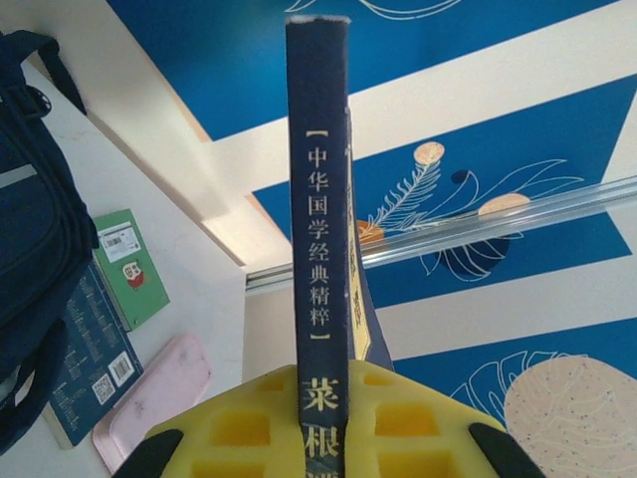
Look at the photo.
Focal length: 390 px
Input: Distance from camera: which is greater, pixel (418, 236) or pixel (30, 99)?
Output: Pixel (418, 236).
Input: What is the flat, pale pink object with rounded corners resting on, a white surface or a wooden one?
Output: A white surface
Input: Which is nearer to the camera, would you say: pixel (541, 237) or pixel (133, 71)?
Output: Pixel (133, 71) is nearer the lens.
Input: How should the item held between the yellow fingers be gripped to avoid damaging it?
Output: Hold it firmly but gently by its spine and covers so the pages don't bend or slip.
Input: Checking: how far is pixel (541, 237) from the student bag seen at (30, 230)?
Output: approx 818 millimeters
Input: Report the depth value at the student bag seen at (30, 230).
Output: It's roughly 310 millimeters from the lens.
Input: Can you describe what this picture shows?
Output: A gripper with yellow fingers holds a dark blue book with Chinese characters on its spine, with a dark bag, other books and a pink object on a white surface to the left and blue panels with leaf designs behind.
